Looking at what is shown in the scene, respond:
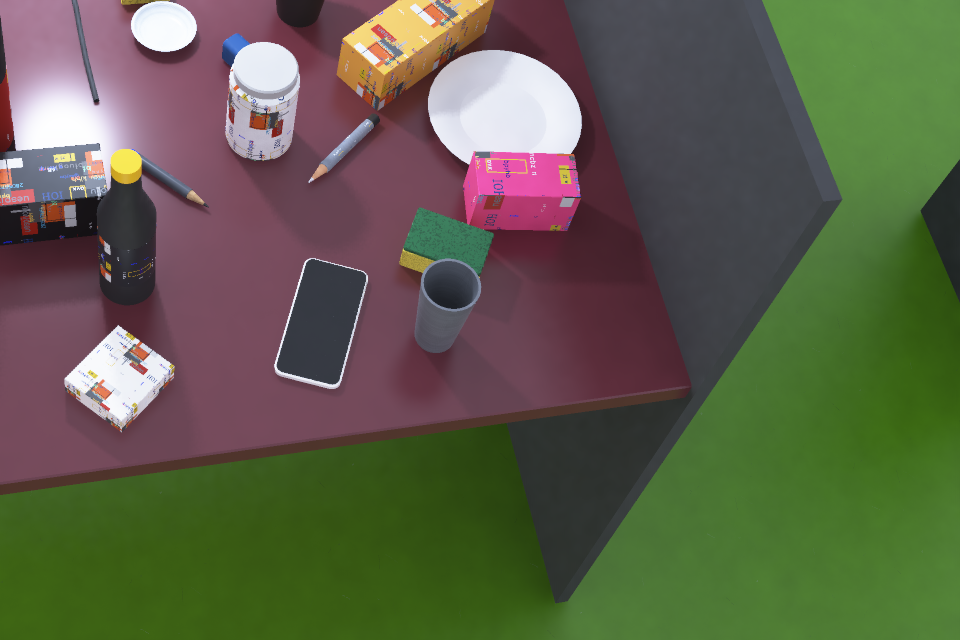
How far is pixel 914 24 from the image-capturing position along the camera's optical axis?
316.2 centimetres

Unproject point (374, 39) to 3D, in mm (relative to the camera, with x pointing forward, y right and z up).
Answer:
(1883, -126, 334)

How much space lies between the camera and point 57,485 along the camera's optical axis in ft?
5.374

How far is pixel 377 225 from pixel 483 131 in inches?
7.67

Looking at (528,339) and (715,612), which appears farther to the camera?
(715,612)

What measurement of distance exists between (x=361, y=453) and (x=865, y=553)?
0.829 meters

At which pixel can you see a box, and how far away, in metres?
[521,191], 1.812 metres

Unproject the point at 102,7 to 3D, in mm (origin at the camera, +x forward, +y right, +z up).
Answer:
(1921, -459, 380)

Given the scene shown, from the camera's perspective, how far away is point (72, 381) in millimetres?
1641

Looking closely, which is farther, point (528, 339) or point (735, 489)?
point (735, 489)

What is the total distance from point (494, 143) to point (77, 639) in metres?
0.951

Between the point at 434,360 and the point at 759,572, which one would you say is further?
the point at 759,572

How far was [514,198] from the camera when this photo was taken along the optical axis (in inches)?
71.32

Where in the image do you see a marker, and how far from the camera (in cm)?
(346,146), 187.0 cm

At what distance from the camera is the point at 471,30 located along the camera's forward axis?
197.2 centimetres

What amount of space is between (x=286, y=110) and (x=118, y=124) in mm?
213

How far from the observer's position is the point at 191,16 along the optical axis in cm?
192.1

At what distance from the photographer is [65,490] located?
92.78 inches

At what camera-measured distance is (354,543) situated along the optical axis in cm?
240.0
